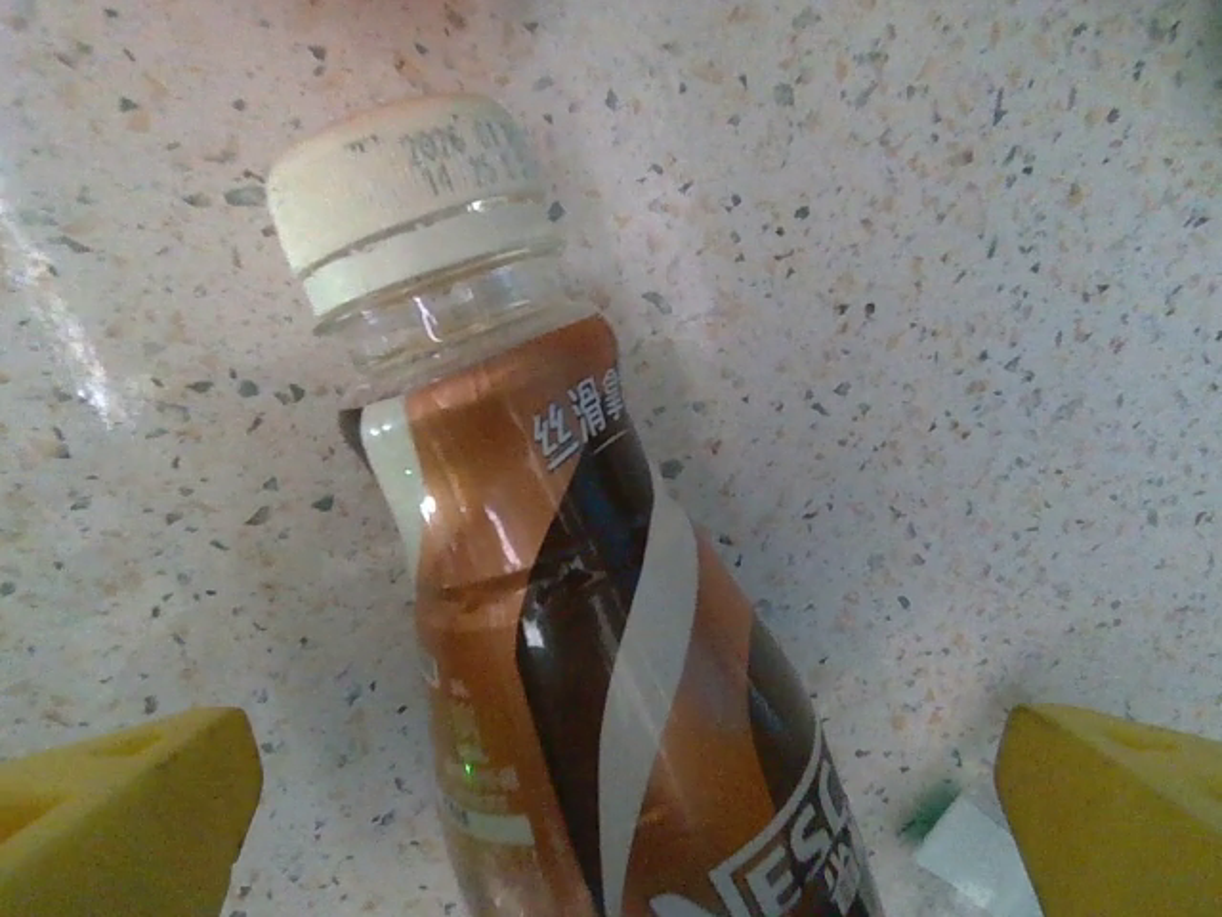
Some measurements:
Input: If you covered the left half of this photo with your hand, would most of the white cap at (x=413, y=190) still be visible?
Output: no
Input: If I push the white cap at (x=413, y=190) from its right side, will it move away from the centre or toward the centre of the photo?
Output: away from the centre
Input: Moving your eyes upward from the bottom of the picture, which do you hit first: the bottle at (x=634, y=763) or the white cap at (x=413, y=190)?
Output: the bottle
